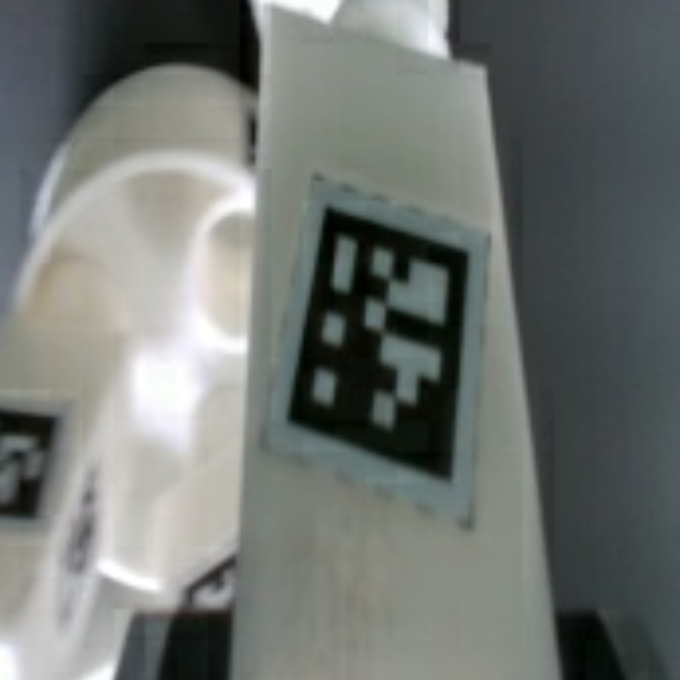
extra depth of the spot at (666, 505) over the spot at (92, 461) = 5 inches
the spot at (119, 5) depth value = 7 inches
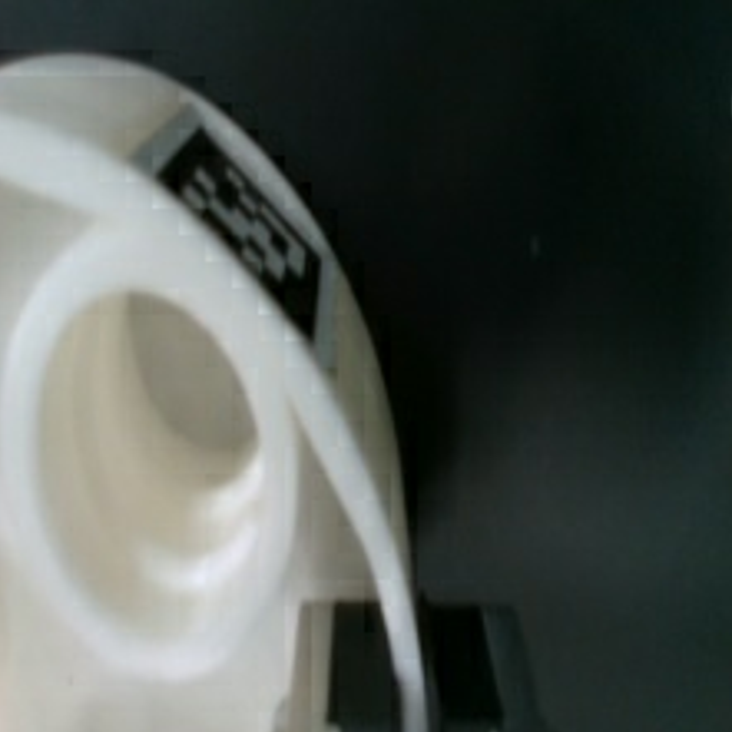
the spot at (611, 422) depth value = 4 inches
